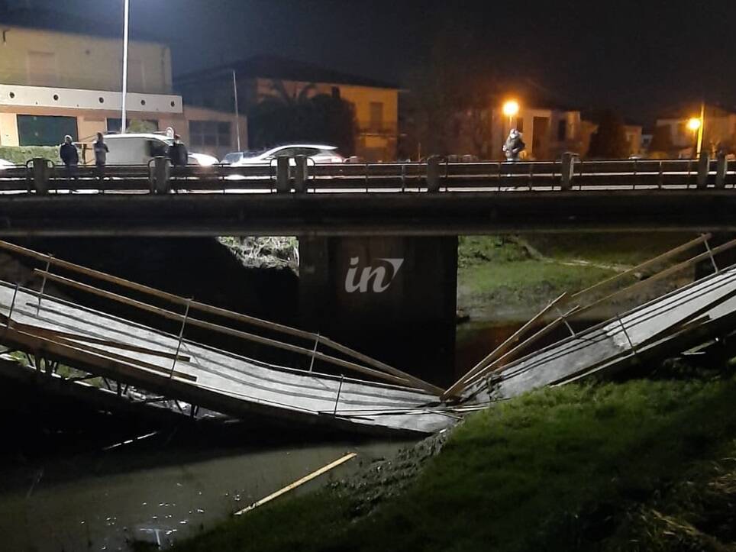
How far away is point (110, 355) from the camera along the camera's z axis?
34.5 feet

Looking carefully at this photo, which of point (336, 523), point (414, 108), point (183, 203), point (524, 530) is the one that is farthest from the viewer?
point (414, 108)

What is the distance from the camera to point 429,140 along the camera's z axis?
44363 millimetres

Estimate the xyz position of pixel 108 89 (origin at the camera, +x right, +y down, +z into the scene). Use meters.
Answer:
(-17.02, -12.24, 41.62)

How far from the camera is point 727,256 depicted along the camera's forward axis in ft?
61.9

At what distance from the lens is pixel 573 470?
7.28 m

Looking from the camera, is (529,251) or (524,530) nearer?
(524,530)

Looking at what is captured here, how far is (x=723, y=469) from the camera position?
17.1ft

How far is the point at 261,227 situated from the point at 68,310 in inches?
240

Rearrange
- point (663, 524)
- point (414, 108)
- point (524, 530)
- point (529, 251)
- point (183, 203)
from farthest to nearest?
point (414, 108) → point (529, 251) → point (183, 203) → point (524, 530) → point (663, 524)

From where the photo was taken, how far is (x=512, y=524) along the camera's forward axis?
6.12 m

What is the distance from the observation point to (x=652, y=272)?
26.7 m

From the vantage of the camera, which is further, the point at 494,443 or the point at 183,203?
the point at 183,203

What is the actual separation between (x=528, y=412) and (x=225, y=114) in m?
41.7

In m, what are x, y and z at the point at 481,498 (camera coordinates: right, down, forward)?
(1.26, 2.47, 7.00)

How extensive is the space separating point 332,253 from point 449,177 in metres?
3.87

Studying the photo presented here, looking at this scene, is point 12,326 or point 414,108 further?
point 414,108

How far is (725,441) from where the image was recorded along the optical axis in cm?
572

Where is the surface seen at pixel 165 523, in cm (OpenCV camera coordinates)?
(-288, 351, 899)

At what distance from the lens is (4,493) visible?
9848mm

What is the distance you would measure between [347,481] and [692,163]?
45.9 feet

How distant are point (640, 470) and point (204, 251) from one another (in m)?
17.9

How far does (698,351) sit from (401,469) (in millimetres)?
5157
